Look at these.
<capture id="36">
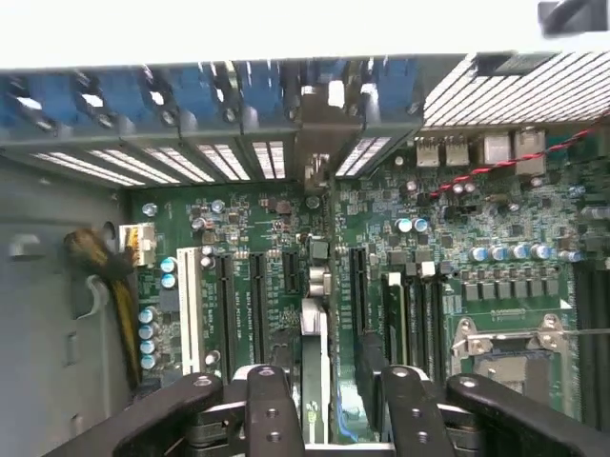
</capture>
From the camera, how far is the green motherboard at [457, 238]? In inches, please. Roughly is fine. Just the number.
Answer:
9
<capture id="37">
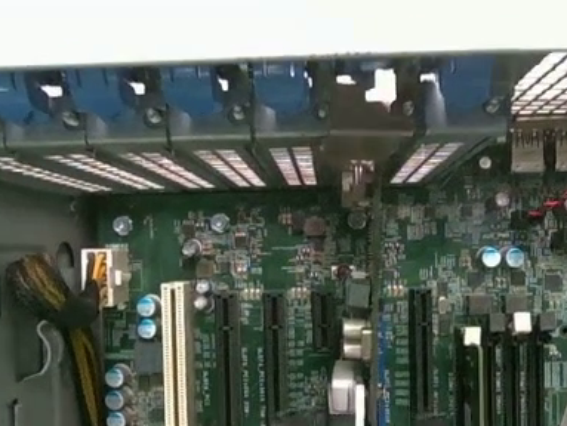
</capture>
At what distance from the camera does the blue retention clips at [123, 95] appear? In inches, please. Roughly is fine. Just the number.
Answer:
5
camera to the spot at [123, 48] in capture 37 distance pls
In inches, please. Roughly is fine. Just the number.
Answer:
4
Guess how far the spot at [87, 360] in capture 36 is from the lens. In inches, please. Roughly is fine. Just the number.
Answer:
7
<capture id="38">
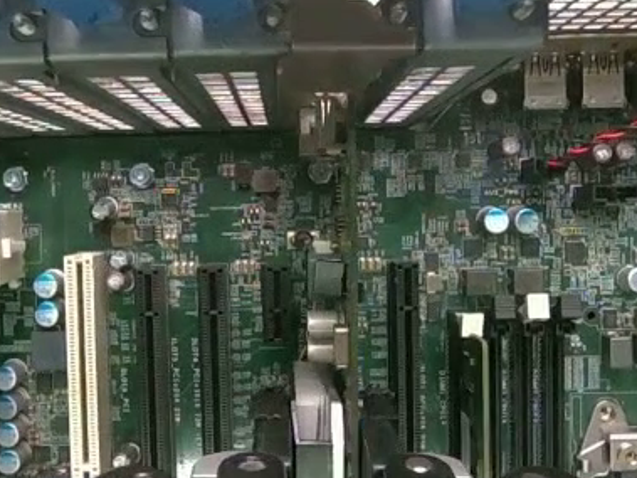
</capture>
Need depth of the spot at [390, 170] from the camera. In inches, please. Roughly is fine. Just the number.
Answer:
9
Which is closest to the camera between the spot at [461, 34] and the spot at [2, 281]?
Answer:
spot at [461, 34]
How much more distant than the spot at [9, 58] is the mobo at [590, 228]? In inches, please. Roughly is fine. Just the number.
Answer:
5
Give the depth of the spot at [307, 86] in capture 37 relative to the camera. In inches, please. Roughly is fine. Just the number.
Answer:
5
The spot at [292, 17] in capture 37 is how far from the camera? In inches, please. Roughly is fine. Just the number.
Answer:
4
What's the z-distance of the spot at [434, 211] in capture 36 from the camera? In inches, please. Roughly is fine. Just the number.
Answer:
9
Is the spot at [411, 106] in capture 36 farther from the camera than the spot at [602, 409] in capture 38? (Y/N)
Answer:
N.
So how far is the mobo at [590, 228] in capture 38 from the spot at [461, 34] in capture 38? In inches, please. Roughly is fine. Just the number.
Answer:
5
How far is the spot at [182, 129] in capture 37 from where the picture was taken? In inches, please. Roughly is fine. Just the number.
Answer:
6
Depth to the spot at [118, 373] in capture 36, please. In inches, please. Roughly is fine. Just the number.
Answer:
8
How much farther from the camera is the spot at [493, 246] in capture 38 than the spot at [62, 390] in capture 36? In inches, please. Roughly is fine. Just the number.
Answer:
2
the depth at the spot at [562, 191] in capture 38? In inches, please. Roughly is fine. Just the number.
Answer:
9
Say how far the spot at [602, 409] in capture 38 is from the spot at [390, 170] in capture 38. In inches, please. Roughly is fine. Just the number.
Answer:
4
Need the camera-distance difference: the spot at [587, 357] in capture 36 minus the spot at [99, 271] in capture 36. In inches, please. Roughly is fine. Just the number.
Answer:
3
